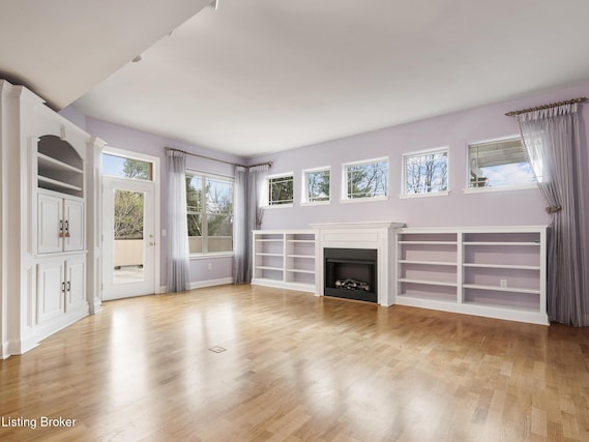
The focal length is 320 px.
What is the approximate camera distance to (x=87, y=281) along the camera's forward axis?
14.5 feet

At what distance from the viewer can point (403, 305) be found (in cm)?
511

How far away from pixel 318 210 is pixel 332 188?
542 mm

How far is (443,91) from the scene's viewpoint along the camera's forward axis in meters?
4.20

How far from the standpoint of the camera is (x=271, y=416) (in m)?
1.95

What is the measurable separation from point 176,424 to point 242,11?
299cm

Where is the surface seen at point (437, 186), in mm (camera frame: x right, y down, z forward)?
(2289, -549, 5238)

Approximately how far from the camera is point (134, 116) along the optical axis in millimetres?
5041

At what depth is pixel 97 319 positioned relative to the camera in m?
4.20

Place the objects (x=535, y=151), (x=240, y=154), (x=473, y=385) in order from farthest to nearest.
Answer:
(x=240, y=154), (x=535, y=151), (x=473, y=385)

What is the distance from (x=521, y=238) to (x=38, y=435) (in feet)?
17.3

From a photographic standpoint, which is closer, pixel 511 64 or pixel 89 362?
pixel 89 362

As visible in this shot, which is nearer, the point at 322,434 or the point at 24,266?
the point at 322,434

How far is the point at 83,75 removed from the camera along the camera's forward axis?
3.00 metres

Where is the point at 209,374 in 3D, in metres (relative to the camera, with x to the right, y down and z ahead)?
(-0.67, 1.20, 2.54)

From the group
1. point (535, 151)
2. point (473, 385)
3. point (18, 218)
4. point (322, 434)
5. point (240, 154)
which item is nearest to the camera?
point (322, 434)

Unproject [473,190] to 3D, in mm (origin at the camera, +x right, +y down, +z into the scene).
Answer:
(2623, -441, 4792)

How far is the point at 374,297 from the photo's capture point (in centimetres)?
526

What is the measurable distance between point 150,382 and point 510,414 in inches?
95.4

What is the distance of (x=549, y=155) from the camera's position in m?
4.19

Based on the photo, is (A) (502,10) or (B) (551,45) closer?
(A) (502,10)

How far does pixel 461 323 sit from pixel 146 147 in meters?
5.74

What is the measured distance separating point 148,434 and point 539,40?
4456 mm
